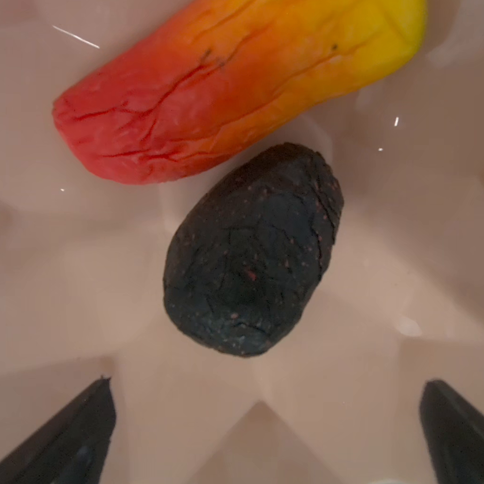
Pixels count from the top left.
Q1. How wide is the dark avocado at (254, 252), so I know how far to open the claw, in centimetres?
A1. 4.9

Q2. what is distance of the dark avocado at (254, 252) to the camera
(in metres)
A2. 0.097

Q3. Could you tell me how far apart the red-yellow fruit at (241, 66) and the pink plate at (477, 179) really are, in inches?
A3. 3.7

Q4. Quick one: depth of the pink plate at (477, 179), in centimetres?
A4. 11.7

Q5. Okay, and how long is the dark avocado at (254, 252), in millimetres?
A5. 72

